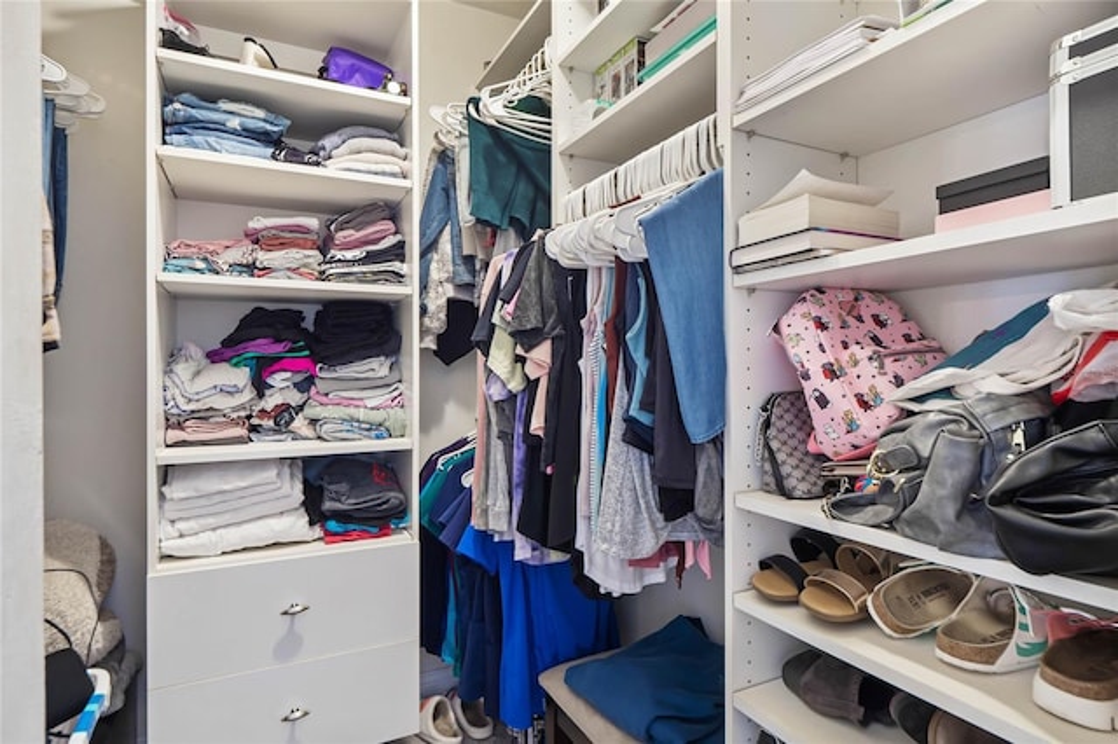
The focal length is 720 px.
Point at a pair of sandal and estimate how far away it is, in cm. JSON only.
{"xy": [825, 575], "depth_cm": 116.7}
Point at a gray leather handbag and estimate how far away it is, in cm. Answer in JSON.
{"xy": [945, 470], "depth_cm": 93.1}
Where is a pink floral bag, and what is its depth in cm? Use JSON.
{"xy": [853, 362], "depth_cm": 116.5}
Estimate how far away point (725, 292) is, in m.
1.240
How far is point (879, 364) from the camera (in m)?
1.171
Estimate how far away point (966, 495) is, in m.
0.926
